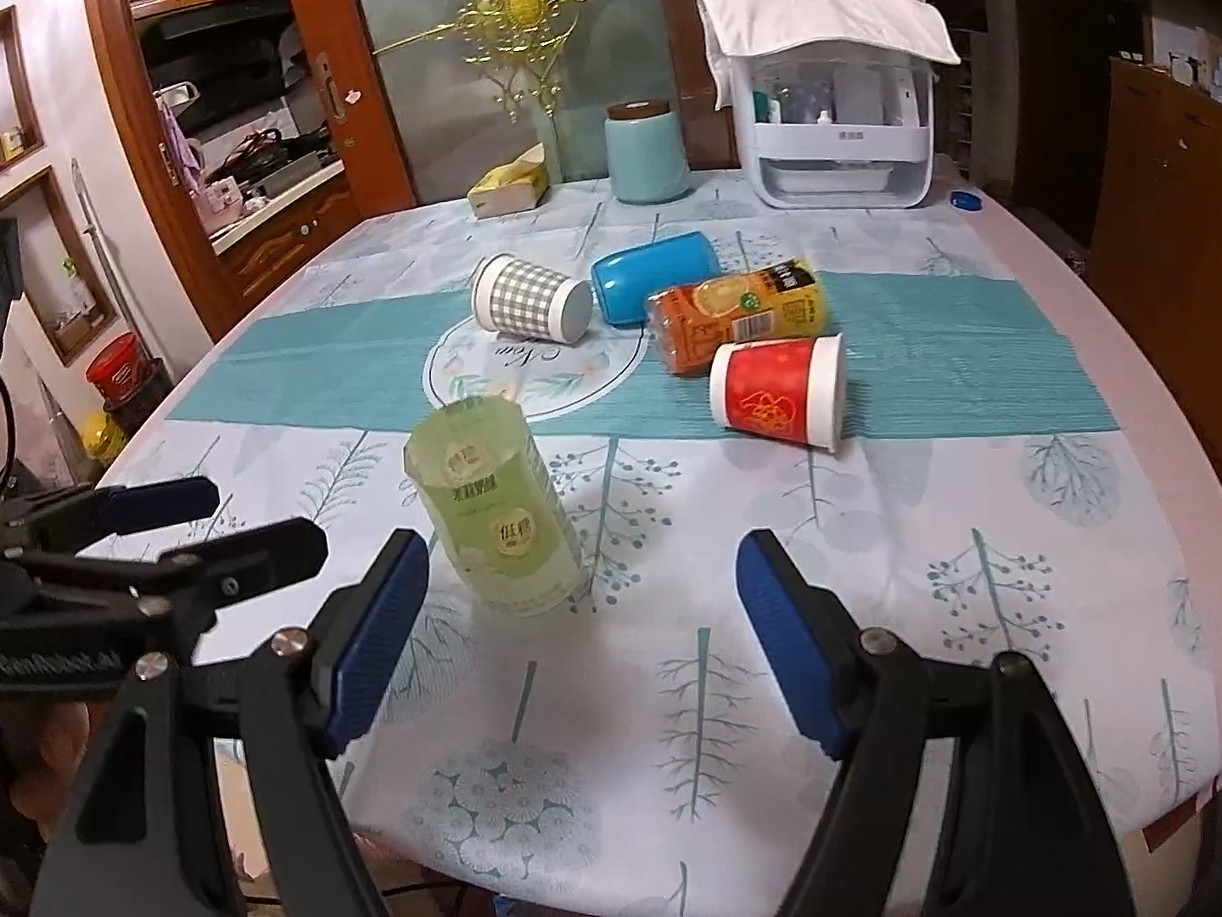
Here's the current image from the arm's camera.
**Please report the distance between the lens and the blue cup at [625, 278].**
417 mm

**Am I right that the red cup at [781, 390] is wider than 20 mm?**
yes

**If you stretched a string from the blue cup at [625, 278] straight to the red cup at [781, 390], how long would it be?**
184 mm

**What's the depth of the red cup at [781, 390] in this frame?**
278 mm

